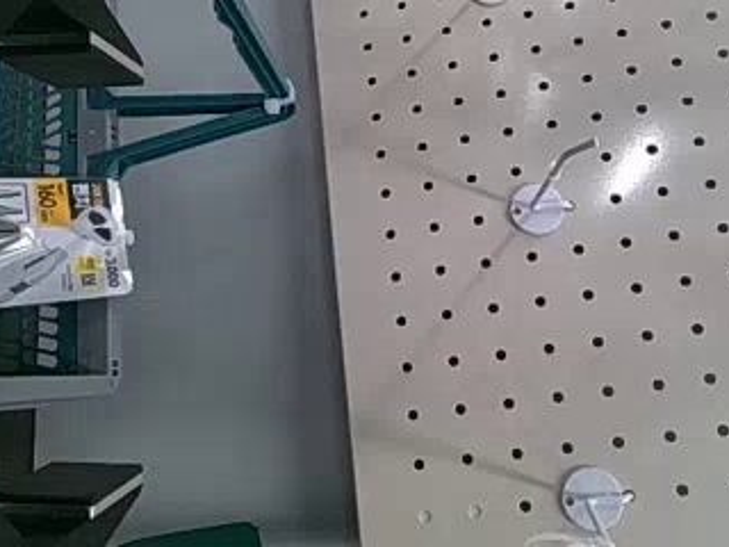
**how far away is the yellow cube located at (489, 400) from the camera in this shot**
I can't see the yellow cube here.

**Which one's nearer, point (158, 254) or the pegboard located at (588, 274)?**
The pegboard located at (588, 274).

